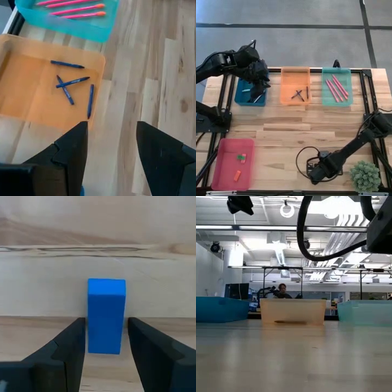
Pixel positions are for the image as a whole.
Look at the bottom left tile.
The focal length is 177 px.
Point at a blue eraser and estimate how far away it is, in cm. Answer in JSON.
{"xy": [105, 316], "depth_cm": 9.8}
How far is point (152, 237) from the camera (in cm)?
8.5
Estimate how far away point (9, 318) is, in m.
0.113
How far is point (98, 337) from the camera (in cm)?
10.6
